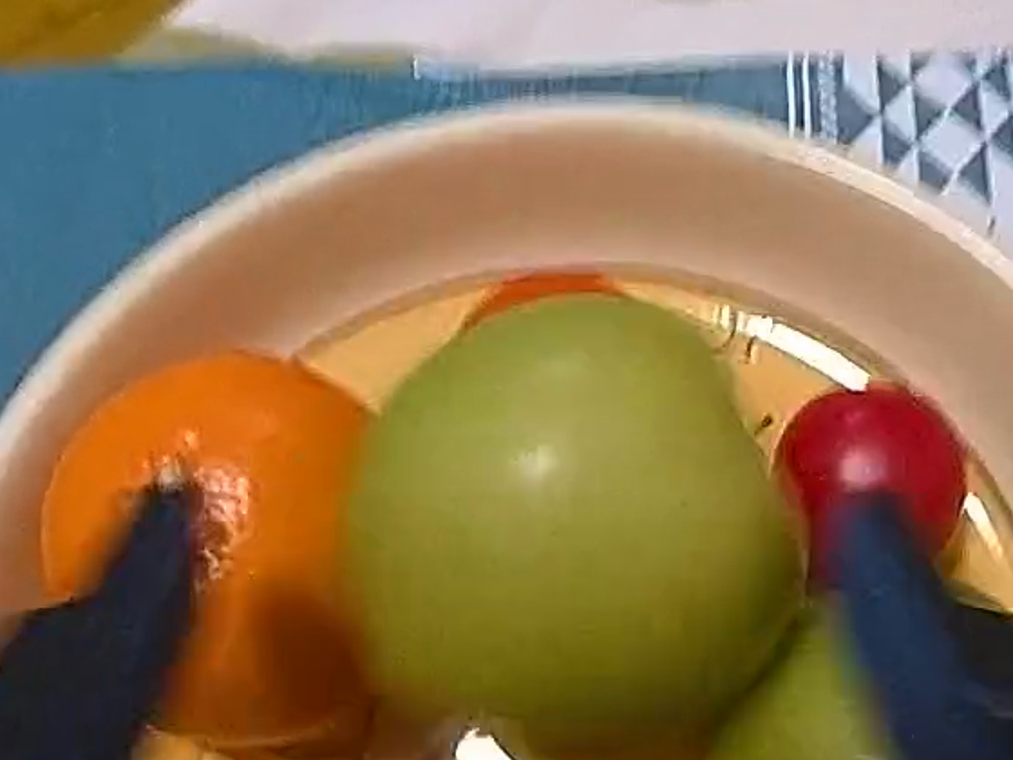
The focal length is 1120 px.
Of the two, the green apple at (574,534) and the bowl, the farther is the bowl.
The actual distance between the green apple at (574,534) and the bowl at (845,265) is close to 3.7in.
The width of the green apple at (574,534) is 2.0in.
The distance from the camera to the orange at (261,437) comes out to 5.7in.
